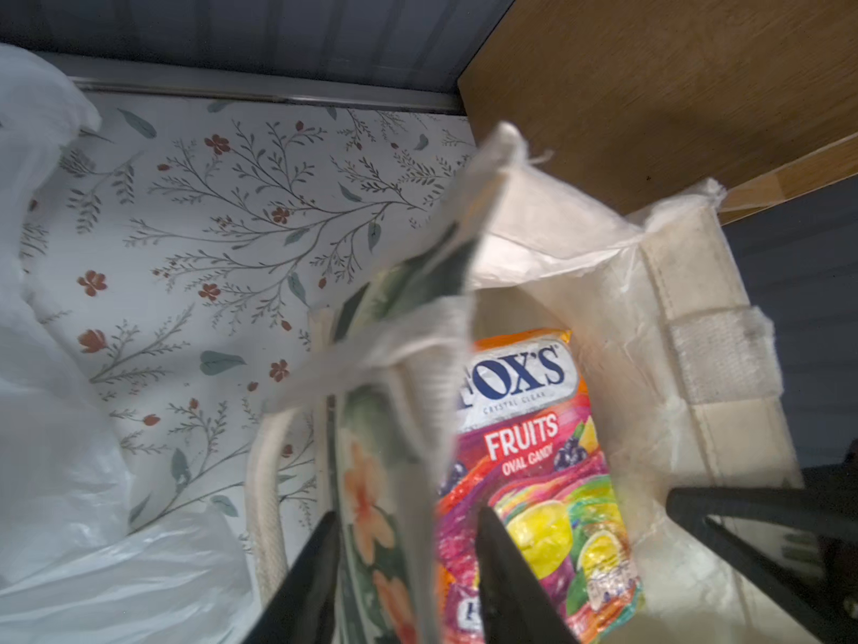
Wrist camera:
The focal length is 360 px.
Operator: gripper has to go left to reach the candy packet at x=529, y=468? True or false?
Robot: false
